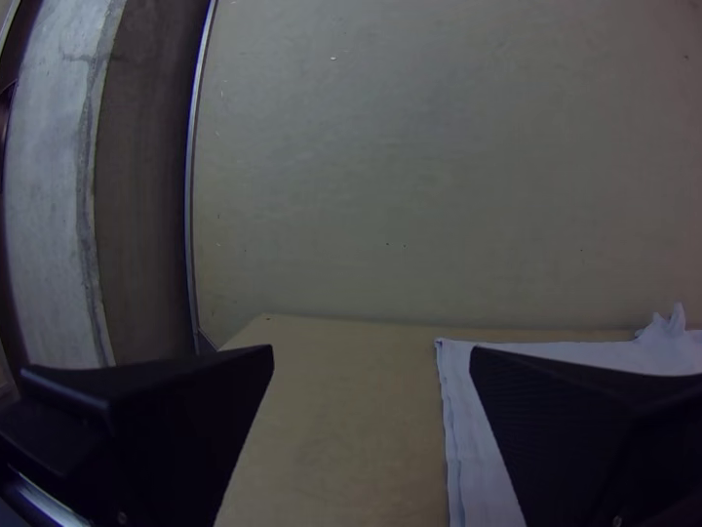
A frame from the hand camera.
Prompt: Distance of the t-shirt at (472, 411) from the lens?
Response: 29.6 cm

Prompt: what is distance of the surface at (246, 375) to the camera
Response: 8.4 cm

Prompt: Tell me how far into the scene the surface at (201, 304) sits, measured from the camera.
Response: 64.5 cm

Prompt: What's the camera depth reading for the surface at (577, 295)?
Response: 52.5 cm

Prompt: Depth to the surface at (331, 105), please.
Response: 53.7 cm

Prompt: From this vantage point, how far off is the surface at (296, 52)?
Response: 52.5 cm

